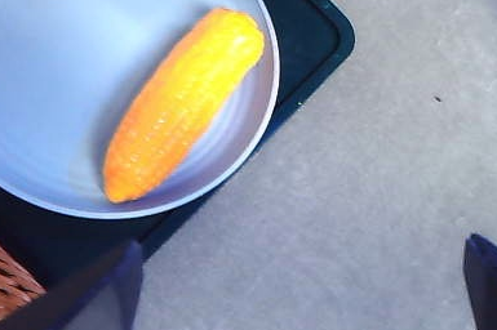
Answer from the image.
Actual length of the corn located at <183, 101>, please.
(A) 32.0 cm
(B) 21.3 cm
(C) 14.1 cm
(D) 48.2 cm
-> C
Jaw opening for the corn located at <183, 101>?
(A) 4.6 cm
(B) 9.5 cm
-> A
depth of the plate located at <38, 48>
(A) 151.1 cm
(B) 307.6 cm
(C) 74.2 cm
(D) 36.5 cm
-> D
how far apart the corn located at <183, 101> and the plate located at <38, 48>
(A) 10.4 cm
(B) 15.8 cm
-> A
